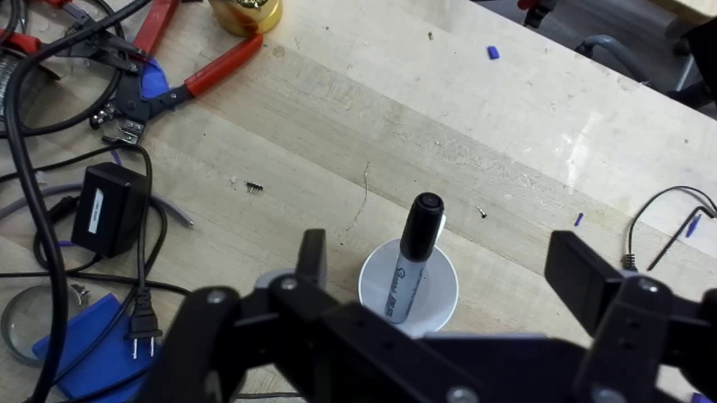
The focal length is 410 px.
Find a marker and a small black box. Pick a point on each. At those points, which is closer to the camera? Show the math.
Marker: at (422, 227), depth ~ 26.1 cm
Small black box: at (113, 196), depth ~ 32.5 cm
Comparison: 26.1 < 32.5
Closer to the camera: marker
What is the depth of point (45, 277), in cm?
35.8
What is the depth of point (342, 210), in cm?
38.3
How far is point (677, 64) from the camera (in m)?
1.461
